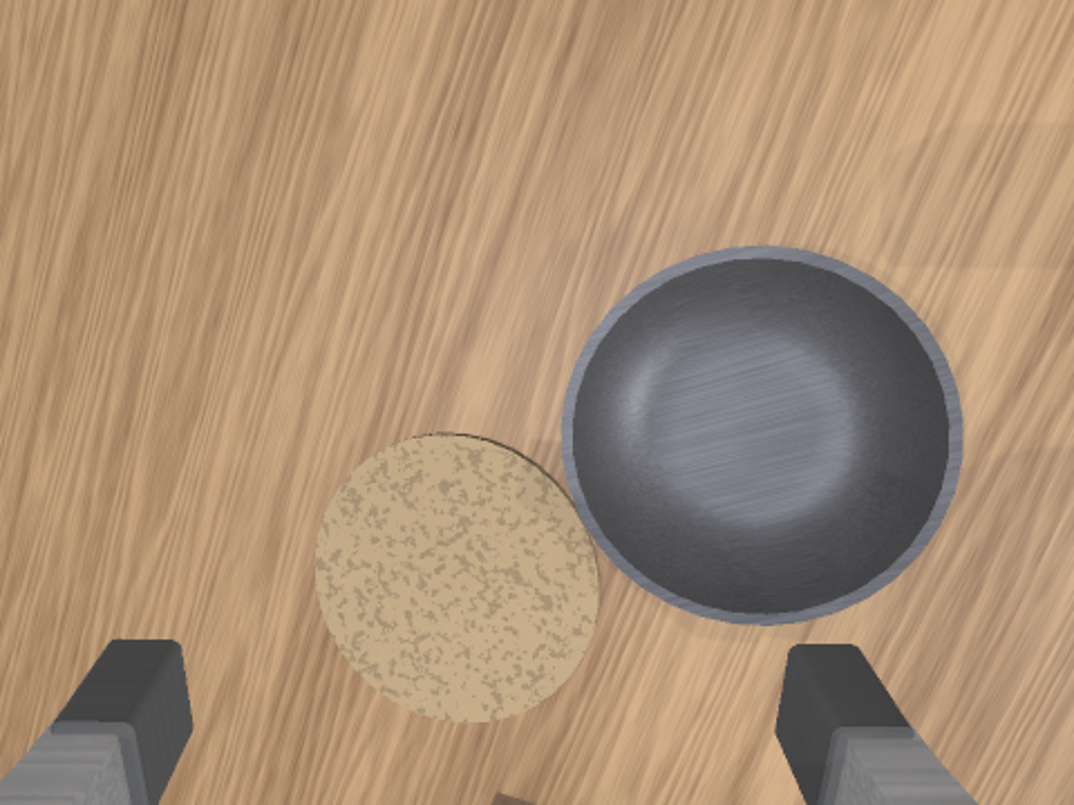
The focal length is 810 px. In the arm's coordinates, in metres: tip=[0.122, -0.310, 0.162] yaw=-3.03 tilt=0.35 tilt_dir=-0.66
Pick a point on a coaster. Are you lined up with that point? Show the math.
Coaster: pixel (457, 578)
Going straight down, the gripper lands at: (587, 512)
Gap right in the picture ≈ -0.042 m
Gap up in the picture ≈ -0.030 m
Picture right, in the arm's axes = (cos(yaw), sin(yaw)) = (cos(-3.03), sin(-3.03)) = (-0.994, -0.111)
Picture up, in the arm's axes = (-sin(yaw), cos(yaw)) = (0.111, -0.994)
Move = gap right × picture right + gap up × picture up = -0.042 × (-0.994, -0.111) + (-0.030) × (0.111, -0.994) = (0.038, 0.034) m
Goal = tip + move = (0.122, -0.310) + (0.038, 0.034) = (0.160, -0.276) m
Length of the move = √(0.038² + 0.034²) = 0.051 m
Lined up (within 0.02 m)? 0.051 ≥ 0.02, so no
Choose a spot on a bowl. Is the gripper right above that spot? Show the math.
Bowl: pixel (761, 434)
Going straight down, the gripper lands at: (587, 512)
Gap right in the picture ≈ 0.043 m
Gap up in the picture ≈ 0.019 m
Picture right, in the arm's axes = (cos(yaw), sin(yaw)) = (cos(-3.03), sin(-3.03)) = (-0.994, -0.111)
Picture up, in the arm's axes = (-sin(yaw), cos(yaw)) = (0.111, -0.994)
Move = gap right × picture right + gap up × picture up = 0.043 × (-0.994, -0.111) + 0.019 × (0.111, -0.994) = (-0.041, -0.024) m
Goal = tip + move = (0.122, -0.310) + (-0.041, -0.024) = (0.081, -0.334) m
Length of the move = √((-0.041)² + (-0.024)²) = 0.048 m
Lined up (within 0.02 m)? 0.048 ≥ 0.02, so no
